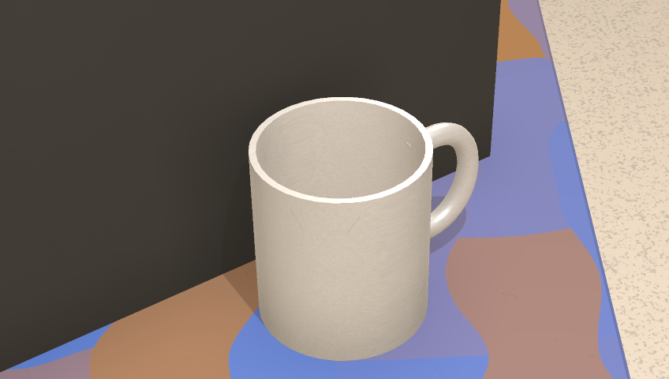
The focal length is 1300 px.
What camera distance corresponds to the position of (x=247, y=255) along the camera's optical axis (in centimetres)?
60.8

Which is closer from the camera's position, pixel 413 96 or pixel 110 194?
pixel 110 194

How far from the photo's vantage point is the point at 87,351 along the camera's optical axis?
56.5 centimetres

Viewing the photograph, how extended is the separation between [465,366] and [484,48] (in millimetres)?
165

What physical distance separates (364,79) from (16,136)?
16.8cm

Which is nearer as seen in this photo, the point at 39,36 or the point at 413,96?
the point at 39,36

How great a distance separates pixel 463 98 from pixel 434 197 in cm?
5.1

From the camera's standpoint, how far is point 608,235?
1.728 meters

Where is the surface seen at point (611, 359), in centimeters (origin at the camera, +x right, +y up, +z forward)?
(11.9, -7.3, 55.6)

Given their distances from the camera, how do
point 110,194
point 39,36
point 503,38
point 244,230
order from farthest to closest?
point 503,38 → point 244,230 → point 110,194 → point 39,36

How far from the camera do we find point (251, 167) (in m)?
0.530

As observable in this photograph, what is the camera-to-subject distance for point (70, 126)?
513 mm

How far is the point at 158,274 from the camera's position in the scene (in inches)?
22.88

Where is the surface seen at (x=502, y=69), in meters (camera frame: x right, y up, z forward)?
(0.097, 0.069, 0.746)

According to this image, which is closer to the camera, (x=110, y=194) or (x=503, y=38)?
(x=110, y=194)

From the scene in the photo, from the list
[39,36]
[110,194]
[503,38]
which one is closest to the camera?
[39,36]

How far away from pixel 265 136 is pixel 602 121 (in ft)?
4.786

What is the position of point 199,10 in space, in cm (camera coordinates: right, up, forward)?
(-5.4, 7.2, 52.1)

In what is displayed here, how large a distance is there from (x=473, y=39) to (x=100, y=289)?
214mm

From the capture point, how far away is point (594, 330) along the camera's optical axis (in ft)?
1.872

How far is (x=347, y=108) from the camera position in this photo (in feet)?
1.862

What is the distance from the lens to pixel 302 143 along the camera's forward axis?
22.57 inches

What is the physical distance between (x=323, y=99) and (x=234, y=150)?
0.045 m
